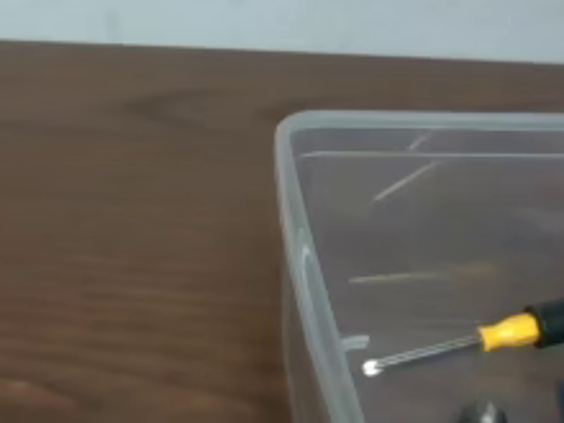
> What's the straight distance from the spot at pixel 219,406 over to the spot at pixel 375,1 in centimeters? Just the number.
36.0
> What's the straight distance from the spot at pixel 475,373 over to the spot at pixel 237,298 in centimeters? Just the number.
10.7
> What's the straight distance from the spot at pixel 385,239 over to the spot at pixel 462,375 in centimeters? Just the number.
6.4
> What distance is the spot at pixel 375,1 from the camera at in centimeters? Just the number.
59.3
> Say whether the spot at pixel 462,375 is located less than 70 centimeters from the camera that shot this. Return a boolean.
true
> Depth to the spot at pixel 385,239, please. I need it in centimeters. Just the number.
36.5
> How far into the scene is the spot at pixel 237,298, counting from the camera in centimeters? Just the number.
38.0
